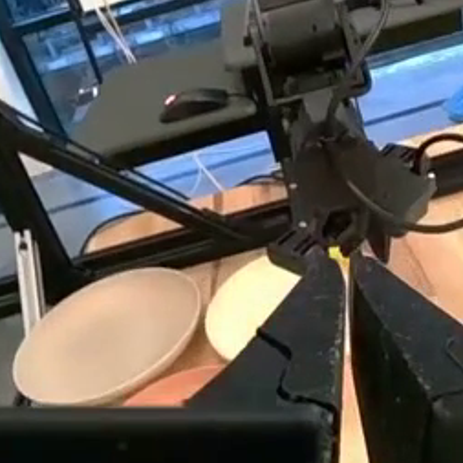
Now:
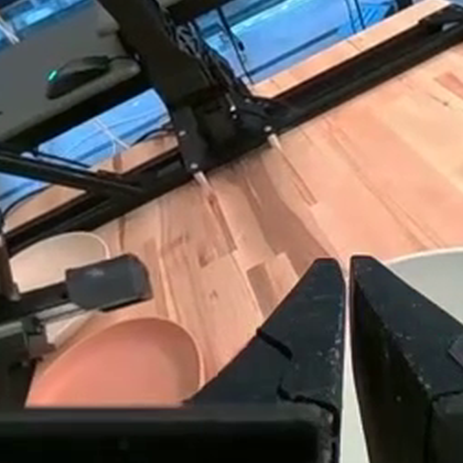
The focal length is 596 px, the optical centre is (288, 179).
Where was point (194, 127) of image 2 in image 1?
[307, 182]
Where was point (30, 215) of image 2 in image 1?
[119, 238]
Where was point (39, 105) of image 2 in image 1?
[151, 127]
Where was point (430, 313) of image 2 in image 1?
on the gripper
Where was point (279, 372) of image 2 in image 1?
on the gripper
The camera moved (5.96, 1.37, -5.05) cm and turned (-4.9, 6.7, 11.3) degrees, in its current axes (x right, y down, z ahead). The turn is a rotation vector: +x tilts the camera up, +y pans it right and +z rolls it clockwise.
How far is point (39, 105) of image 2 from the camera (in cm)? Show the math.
Same point in image 1: (151, 127)
Lens distortion: small
Without the rotation = (151, 127) rotated by (4.9, -6.7, -11.3) degrees = (61, 109)
Parallax in x = 61 - 39 = 22 px
Pixels from centre = 61 - 288 = -227 px
Depth = (focal length · move right - pixels from centre · move ahead) / parallax = (596 · 5.96 - (-227) · (-5.05)) / 22 = (3552.16 - 1146.35) / 22 = 2405.81 / 22 = 109.4 cm
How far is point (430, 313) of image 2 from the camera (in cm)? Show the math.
Same point in image 1: it moves with the camera, so can't triangulate
Depth by eye ≈ 8.0 cm
